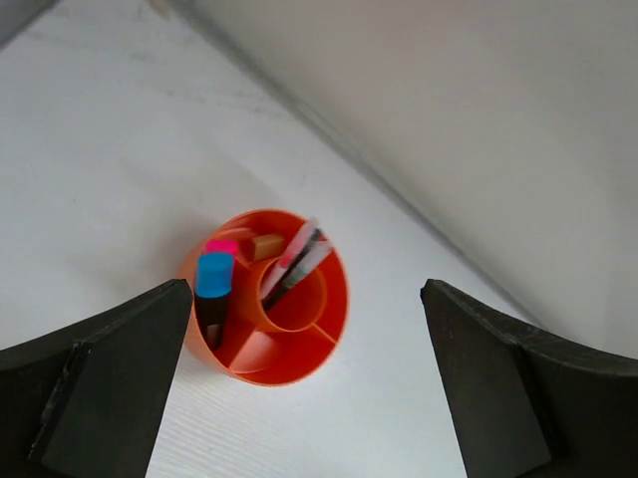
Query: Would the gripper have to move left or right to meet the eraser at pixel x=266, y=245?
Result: left
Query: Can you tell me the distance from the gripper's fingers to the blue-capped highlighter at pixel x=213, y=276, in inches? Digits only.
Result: 6.0
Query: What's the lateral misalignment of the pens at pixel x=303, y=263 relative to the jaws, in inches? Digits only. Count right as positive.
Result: -0.3
